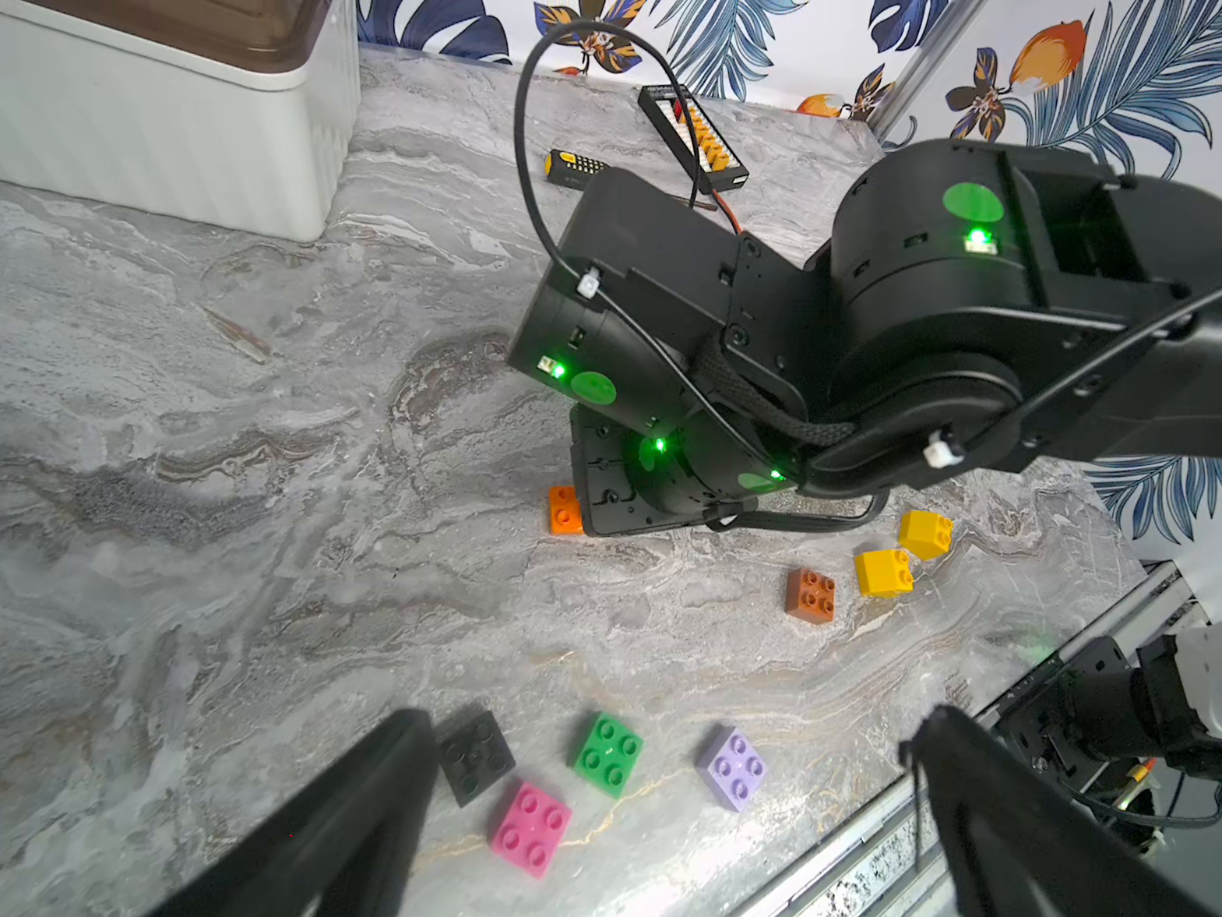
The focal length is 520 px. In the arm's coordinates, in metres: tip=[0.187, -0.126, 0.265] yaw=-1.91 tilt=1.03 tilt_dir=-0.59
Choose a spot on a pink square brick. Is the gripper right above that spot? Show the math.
Pink square brick: at (533, 829)
Where the gripper would land: (510, 751)
Error right in the image ≈ 0.017 m
Error up in the image ≈ -0.034 m
Image right, in the arm's axes = (cos(yaw), sin(yaw)) = (cos(-1.91), sin(-1.91)) = (-0.333, -0.943)
Image up, in the arm's axes = (-sin(yaw), cos(yaw)) = (0.943, -0.333)
Move = error right × image right + error up × image up = 0.017 × (-0.333, -0.943) + (-0.034) × (0.943, -0.333) = (-0.038, -0.005) m
Target = tip + move = (0.187, -0.126) + (-0.038, -0.005) = (0.149, -0.131) m
Length of the move = √((-0.038)² + (-0.005)²) = 0.038 m
Lined up (within 0.02 m)? 0.038 ≥ 0.02, so no
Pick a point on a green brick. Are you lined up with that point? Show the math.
Green brick: at (611, 748)
Where the gripper would land: (510, 751)
Error right in the image ≈ 0.057 m
Error up in the image ≈ 0.001 m
Image right, in the arm's axes = (cos(yaw), sin(yaw)) = (cos(-1.91), sin(-1.91)) = (-0.333, -0.943)
Image up, in the arm's axes = (-sin(yaw), cos(yaw)) = (0.943, -0.333)
Move = error right × image right + error up × image up = 0.057 × (-0.333, -0.943) + 0.001 × (0.943, -0.333) = (-0.018, -0.054) m
Target = tip + move = (0.187, -0.126) + (-0.018, -0.054) = (0.169, -0.180) m
Length of the move = √((-0.018)² + (-0.054)²) = 0.057 m
Lined up (within 0.02 m)? 0.057 ≥ 0.02, so no
